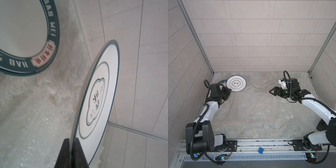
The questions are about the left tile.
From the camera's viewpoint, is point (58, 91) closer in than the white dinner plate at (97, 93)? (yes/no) no
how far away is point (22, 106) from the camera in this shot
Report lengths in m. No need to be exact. Approximately 0.18 metres.
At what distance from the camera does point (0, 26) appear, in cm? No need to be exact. 13 centimetres or so.
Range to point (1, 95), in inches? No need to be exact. Maybe 6 inches.
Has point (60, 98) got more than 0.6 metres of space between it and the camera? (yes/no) no
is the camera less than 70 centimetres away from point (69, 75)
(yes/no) yes
